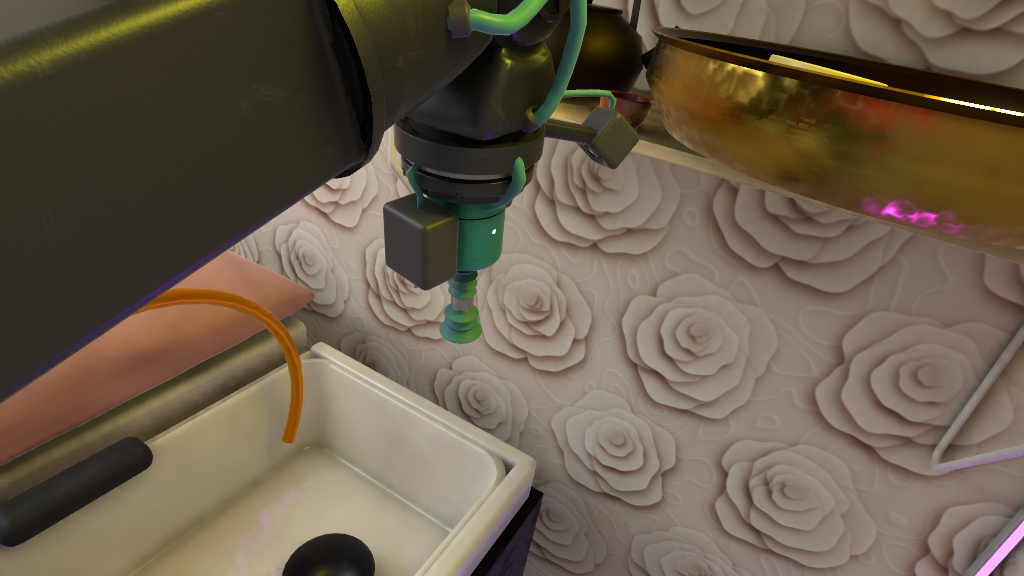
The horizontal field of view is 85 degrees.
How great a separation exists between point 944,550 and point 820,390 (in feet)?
0.768

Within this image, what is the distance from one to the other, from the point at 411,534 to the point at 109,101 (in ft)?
2.810

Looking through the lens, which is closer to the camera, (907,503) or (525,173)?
(525,173)

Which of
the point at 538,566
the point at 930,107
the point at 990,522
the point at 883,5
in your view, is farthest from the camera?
the point at 538,566

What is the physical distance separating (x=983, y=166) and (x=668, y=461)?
2.097 feet

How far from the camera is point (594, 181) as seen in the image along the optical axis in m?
0.715

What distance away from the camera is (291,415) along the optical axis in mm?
803

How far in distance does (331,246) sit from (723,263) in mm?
678

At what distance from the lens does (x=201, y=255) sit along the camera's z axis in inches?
5.40

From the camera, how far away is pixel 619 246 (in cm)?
72.9

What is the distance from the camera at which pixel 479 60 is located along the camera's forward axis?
0.217 meters

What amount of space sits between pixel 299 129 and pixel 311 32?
0.024m

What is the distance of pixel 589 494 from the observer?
0.912 meters

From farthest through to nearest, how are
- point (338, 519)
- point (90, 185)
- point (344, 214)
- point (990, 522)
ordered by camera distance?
point (344, 214) > point (338, 519) > point (990, 522) > point (90, 185)

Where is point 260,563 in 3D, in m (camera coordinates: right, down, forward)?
(-0.350, 0.383, 0.780)

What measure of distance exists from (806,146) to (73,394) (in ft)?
2.649

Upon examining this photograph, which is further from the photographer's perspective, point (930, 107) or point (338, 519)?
point (338, 519)

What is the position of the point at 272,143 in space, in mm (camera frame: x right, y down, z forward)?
(-61, -37, 142)

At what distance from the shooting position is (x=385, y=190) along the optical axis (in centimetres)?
90.2

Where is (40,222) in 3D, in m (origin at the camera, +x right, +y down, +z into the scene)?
(-0.090, -0.012, 0.106)

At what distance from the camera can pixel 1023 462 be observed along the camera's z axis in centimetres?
58.4

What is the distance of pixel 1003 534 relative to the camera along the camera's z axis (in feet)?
2.004

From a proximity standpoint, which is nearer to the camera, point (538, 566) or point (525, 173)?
point (525, 173)
